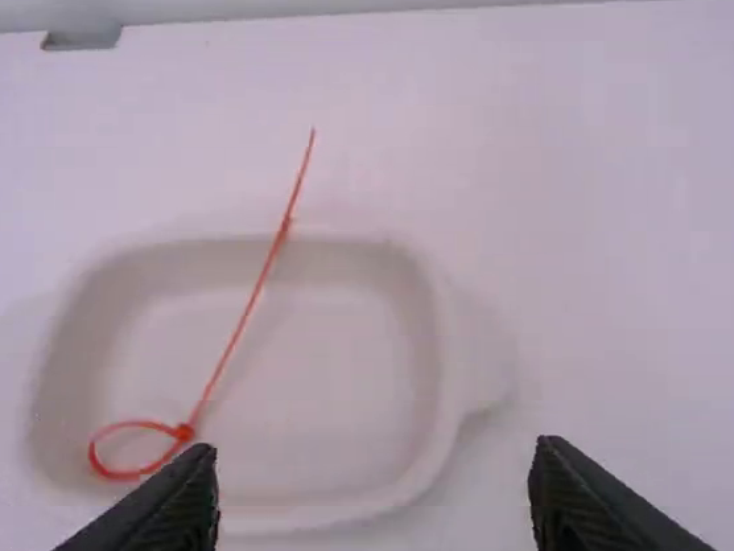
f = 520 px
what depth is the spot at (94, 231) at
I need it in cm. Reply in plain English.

Its depth is about 32.6 cm.

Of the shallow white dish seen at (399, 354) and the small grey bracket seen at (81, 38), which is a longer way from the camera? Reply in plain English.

The farther one is the small grey bracket.

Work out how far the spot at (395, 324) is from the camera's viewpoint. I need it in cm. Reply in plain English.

The spot at (395, 324) sits about 27.7 cm away.

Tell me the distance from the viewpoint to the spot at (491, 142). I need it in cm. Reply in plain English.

The camera is 35.4 cm from the spot at (491, 142).

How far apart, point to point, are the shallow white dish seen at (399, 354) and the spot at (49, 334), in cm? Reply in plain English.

Around 16.7 cm, point to point.

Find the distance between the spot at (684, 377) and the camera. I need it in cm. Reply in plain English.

Around 25.7 cm.

